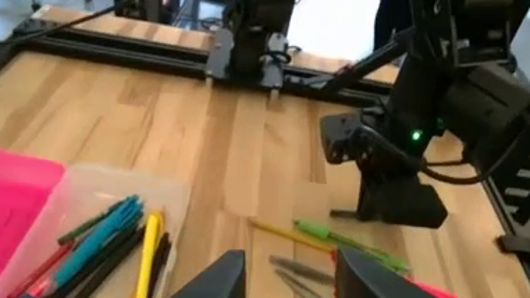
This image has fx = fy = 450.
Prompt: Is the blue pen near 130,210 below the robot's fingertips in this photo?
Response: no

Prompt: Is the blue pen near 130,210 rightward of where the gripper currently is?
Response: no

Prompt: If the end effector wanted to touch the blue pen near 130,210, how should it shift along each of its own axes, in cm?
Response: 14.0 cm to the left; 12.4 cm down; 34.2 cm forward

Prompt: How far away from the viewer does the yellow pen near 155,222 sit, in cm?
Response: 46.8 cm

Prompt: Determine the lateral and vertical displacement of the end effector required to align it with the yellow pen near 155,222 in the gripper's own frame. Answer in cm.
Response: 11.2 cm to the left; 13.3 cm down

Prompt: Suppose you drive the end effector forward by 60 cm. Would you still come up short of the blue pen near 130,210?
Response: no

